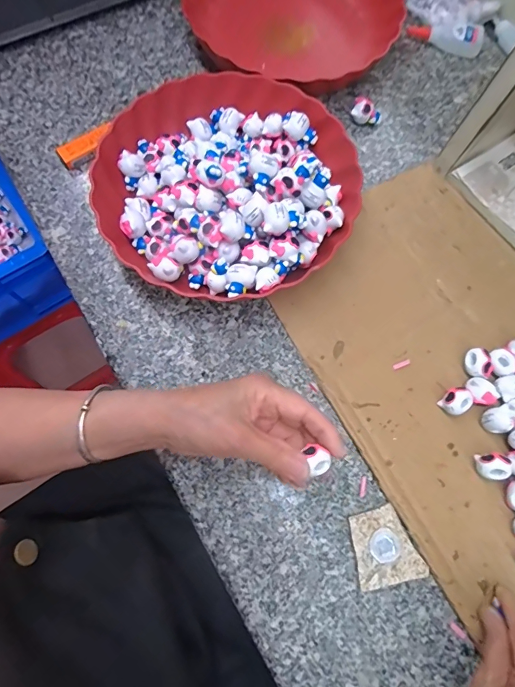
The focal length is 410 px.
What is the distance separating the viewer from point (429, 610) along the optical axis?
328 mm

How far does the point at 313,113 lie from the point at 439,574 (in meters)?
0.434

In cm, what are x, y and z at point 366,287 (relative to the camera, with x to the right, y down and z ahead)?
(10.7, -5.5, 40.0)

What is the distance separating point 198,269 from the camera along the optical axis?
37.6cm

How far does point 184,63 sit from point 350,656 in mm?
612

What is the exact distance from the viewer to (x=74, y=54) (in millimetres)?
468

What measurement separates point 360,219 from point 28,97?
390 millimetres

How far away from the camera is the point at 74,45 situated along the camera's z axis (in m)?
0.472

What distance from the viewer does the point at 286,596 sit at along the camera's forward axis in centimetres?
32.6

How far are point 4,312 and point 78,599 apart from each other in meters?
0.463

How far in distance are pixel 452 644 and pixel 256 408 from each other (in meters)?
0.247

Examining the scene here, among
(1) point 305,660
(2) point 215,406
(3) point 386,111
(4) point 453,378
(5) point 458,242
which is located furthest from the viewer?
(3) point 386,111

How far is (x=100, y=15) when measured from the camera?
0.485 metres

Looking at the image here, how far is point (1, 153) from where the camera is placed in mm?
431

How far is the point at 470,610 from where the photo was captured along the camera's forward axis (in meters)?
0.322

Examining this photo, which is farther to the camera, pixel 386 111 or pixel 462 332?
pixel 386 111

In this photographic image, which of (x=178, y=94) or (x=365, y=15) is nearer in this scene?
(x=178, y=94)

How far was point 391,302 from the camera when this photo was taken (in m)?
0.398

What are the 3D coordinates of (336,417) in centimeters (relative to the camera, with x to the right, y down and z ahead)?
(7.2, 6.7, 36.9)

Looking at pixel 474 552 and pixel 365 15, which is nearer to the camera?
pixel 474 552

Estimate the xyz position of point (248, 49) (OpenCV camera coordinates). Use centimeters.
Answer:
(-1.0, -34.0, 47.0)

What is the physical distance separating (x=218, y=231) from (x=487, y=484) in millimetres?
319

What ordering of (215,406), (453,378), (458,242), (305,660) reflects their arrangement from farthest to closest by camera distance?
(458,242), (453,378), (305,660), (215,406)
